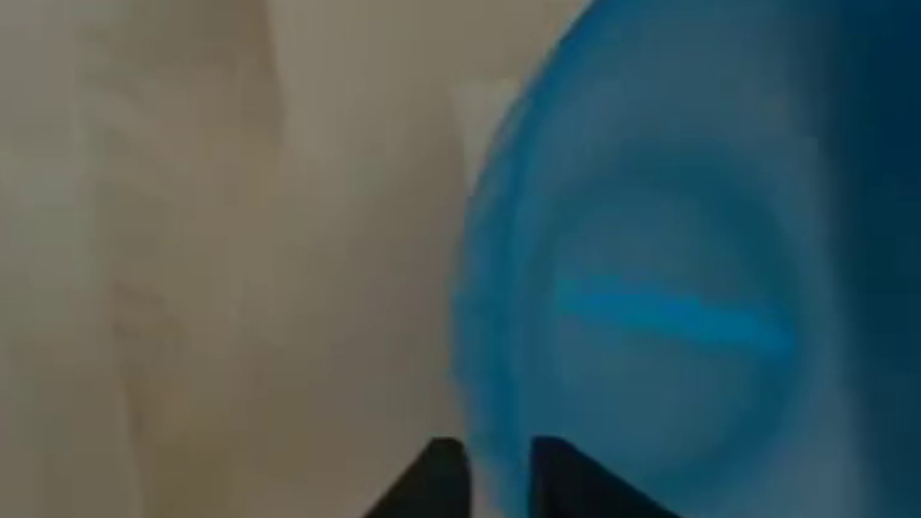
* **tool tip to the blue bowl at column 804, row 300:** 10.0cm
